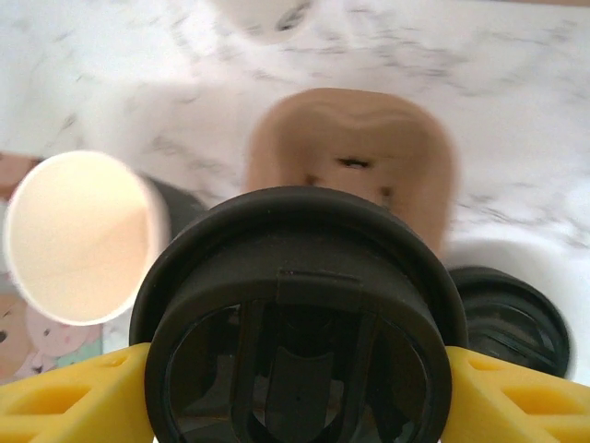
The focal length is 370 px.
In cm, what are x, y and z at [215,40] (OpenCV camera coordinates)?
(-6.2, -14.3, 28.1)

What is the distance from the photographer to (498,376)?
0.07 metres

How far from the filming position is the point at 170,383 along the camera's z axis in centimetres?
7.9

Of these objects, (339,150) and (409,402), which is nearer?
(409,402)

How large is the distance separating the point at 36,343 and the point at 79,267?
0.255 feet

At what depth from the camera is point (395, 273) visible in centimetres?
8.2

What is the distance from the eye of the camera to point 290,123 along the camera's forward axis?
19.1 cm

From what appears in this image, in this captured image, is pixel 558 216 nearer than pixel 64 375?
No

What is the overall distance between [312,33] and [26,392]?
0.27 m

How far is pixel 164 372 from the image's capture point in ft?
0.25

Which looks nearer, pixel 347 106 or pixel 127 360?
pixel 127 360

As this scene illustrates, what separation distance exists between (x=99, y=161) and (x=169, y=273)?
12.9cm

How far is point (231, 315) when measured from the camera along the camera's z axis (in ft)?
0.25

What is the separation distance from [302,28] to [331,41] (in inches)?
0.96

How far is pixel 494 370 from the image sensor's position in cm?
7.6

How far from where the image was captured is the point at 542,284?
245 millimetres

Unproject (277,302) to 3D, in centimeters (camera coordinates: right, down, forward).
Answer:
(-0.3, 1.5, 7.1)

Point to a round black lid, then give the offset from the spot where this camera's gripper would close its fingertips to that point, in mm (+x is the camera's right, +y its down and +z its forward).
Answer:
(300,305), offset (1, -19, -19)
